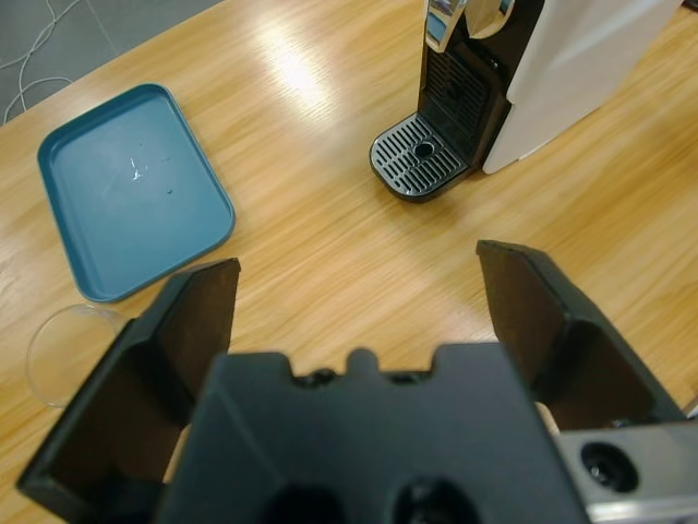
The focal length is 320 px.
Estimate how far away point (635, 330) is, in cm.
28.7
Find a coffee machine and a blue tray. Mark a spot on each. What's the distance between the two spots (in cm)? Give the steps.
Coffee machine: pixel (515, 70), depth ≈ 20.9 cm
Blue tray: pixel (142, 204), depth ≈ 34.6 cm
Difference across the image ≈ 33.7 cm
Depth difference = 34.6 - 20.9 = 13.7 cm
Distance = √(difference across the image² + depth difference²) = √(33.7² + 13.7²) = 36.4 cm
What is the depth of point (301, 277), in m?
0.32
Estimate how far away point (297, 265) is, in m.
0.32
